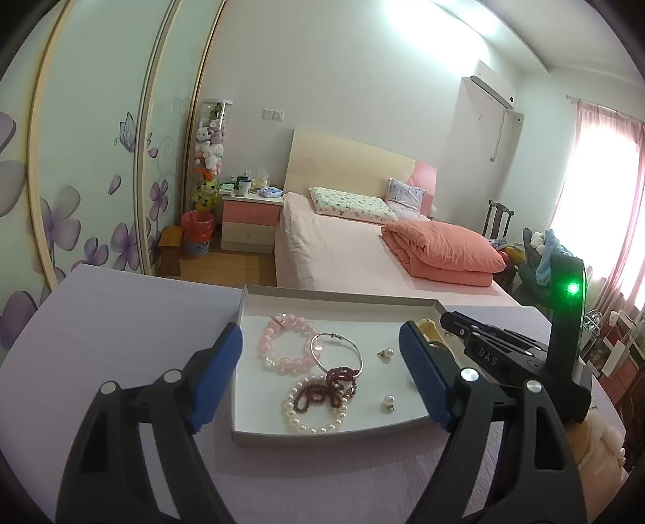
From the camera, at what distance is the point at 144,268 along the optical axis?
125.8 cm

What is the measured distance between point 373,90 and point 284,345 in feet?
7.474

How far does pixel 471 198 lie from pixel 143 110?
3204mm

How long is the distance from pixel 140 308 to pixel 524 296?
2417 mm

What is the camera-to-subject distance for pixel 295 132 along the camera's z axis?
71.76 inches

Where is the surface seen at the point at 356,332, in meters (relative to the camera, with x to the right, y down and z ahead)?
(0.049, 0.097, 0.338)

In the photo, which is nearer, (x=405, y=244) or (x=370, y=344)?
(x=370, y=344)

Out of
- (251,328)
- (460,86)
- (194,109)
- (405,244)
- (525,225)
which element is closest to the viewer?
(251,328)

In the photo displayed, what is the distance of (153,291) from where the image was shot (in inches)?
11.94

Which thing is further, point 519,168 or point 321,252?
point 519,168

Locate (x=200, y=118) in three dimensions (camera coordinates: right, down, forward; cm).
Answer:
(-93.6, -112.0, 150.3)

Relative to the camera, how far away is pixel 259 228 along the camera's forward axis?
1.855 metres

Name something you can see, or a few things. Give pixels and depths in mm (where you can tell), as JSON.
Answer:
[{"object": "pink bead bracelet", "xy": [284, 349]}, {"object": "silver bangle", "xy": [343, 355]}, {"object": "white pearl bracelet", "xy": [313, 419]}, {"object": "shallow white box tray", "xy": [282, 437], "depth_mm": 159}, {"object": "dark red bead strand", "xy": [329, 387]}]

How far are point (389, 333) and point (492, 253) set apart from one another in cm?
132.5

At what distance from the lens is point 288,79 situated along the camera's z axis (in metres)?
1.621

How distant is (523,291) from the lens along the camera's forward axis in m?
1.639

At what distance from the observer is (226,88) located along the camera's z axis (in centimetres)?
154.7

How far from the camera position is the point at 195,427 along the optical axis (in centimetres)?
6.1
